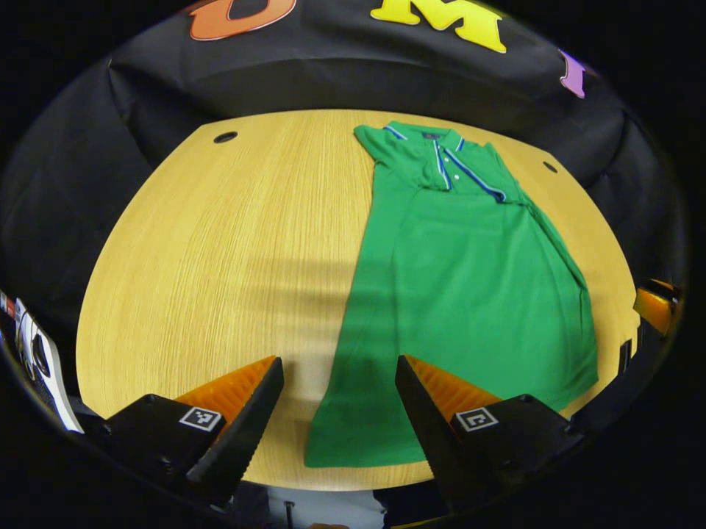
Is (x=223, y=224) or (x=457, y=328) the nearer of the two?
(x=457, y=328)

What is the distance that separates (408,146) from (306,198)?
0.676ft

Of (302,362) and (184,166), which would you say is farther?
(184,166)

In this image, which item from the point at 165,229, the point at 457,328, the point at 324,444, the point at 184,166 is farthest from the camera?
the point at 184,166

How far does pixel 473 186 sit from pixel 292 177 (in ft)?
0.88

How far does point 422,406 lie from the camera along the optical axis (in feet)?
0.30

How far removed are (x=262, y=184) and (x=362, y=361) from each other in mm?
279

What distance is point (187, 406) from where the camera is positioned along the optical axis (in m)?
0.06

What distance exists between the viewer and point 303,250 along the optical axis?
0.23m

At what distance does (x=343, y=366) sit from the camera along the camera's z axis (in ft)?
0.57

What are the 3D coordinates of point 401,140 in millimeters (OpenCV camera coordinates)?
(85, -242, 347)

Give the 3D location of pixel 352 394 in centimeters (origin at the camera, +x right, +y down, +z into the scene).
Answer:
(0.1, 11.7, 16.0)

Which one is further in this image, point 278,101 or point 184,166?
point 278,101

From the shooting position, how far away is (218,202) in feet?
0.88

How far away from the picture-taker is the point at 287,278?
0.709 ft

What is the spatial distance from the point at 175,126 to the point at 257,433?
2.579ft

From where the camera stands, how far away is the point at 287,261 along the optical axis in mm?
226

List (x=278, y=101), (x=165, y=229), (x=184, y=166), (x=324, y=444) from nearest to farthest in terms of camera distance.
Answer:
(x=324, y=444)
(x=165, y=229)
(x=184, y=166)
(x=278, y=101)

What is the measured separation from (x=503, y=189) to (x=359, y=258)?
280 mm

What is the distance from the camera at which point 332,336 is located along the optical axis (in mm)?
189

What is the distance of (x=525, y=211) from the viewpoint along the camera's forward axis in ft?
0.91

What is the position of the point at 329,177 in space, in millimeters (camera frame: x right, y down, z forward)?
(-31, -136, 302)

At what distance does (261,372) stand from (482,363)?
18.5 cm
